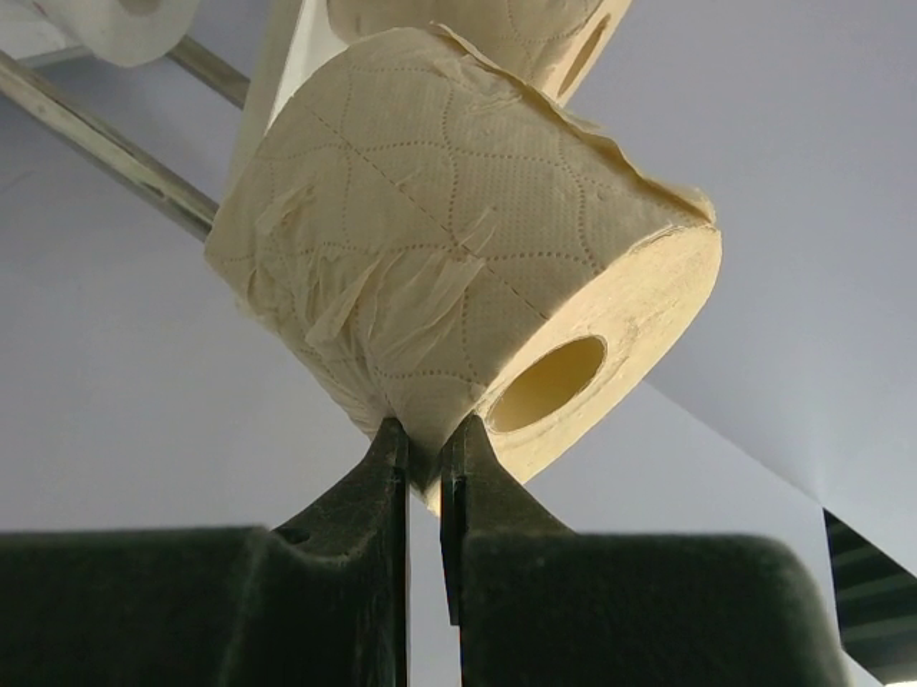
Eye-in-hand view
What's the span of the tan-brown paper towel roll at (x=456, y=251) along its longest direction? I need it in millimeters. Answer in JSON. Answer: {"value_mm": 135}
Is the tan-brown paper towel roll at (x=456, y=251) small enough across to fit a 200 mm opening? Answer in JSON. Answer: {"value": true}
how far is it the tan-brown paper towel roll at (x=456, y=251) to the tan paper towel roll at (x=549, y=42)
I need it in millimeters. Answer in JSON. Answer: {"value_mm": 134}
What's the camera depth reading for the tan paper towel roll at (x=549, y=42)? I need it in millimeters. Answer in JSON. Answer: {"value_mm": 209}
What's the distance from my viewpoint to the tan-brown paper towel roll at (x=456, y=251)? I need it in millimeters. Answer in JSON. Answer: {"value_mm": 119}
